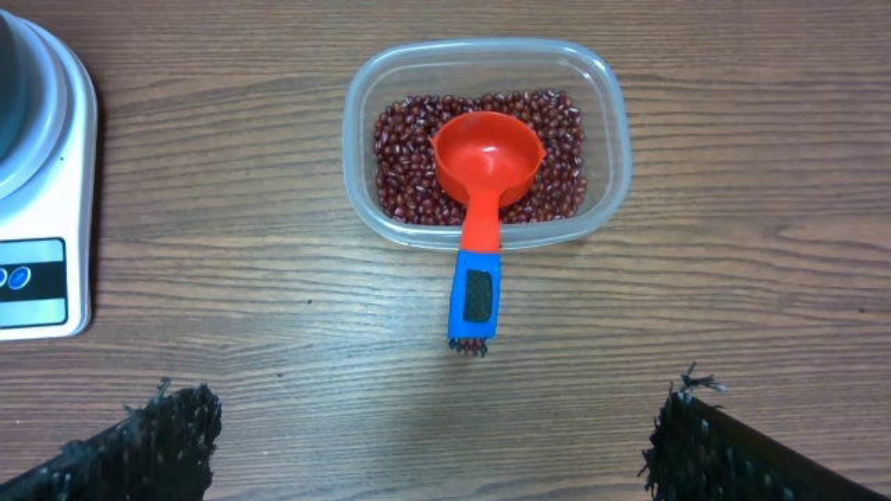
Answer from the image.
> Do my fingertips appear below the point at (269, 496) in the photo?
No.
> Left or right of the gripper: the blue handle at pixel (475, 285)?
With the gripper as reference, the blue handle at pixel (475, 285) sits to the right.
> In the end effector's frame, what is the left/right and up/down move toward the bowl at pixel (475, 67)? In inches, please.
The in-plane displacement from the gripper axis to the bowl at pixel (475, 67) amounts to 0.7 inches right and 2.3 inches up.
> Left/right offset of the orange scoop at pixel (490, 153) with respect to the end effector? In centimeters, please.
In the left-right direction, the orange scoop at pixel (490, 153) is displaced from the claw by 3.0 centimeters right.
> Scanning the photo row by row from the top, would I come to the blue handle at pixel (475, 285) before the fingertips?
Yes.
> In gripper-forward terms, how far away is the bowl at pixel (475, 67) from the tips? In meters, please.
Only counting the approach direction, the bowl at pixel (475, 67) is forward of the fingertip plane by 0.217 meters.
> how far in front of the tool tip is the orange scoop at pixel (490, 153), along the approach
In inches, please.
In the pointing direction, the distance still to close between the jaws and the orange scoop at pixel (490, 153) is 8.8 inches.
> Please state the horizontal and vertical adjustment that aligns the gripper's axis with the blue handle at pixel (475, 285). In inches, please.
The alignment correction needed for the blue handle at pixel (475, 285) in the tool frame is 0.6 inches right and 1.4 inches down.
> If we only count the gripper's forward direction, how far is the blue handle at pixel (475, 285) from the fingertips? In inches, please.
The fingertips would draw even with the blue handle at pixel (475, 285) after a forward move of 4.6 inches.
